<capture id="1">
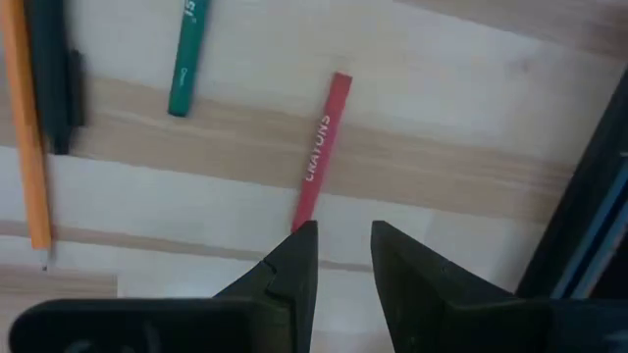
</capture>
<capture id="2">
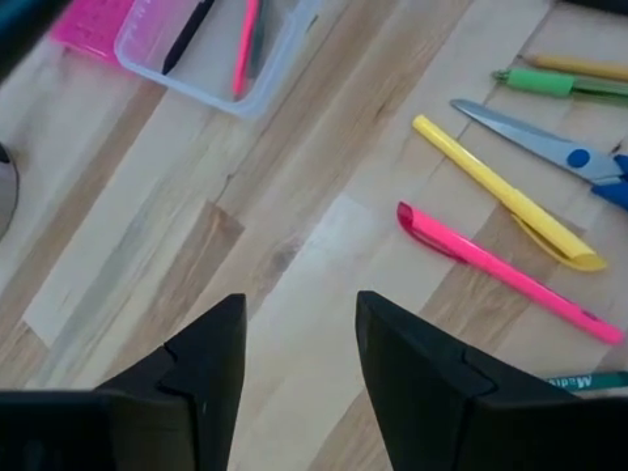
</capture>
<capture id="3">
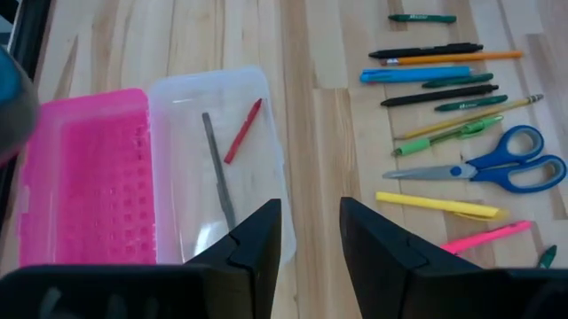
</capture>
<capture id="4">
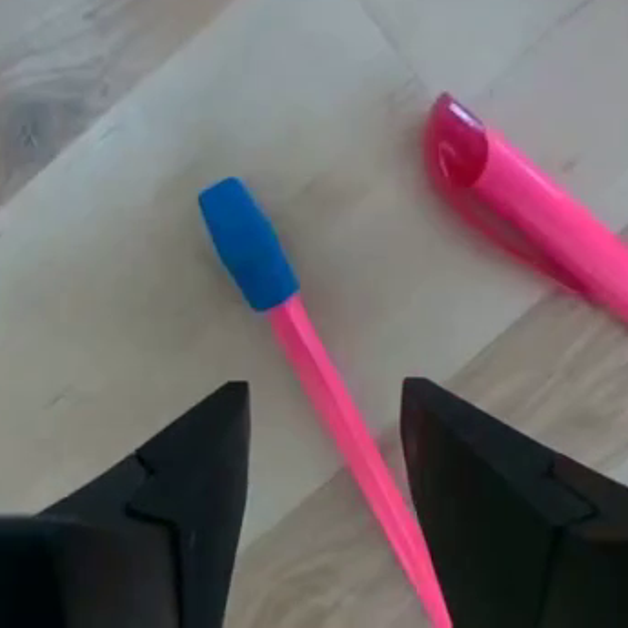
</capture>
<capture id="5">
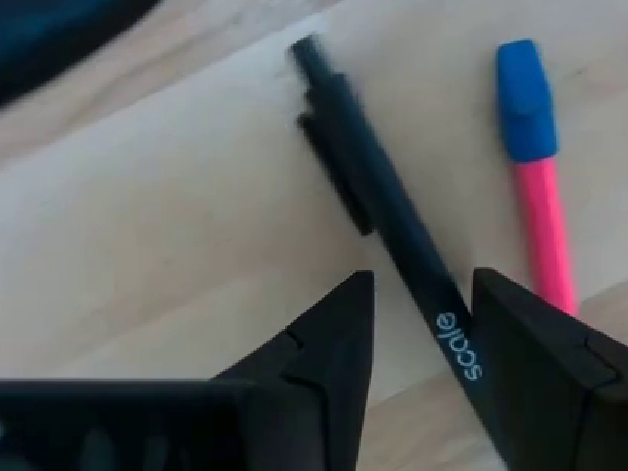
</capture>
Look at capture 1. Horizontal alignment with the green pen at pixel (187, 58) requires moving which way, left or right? Left
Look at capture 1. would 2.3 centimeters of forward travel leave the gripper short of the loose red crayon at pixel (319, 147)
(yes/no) Yes
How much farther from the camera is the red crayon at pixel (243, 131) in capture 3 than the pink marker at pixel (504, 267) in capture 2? 9.1 centimeters
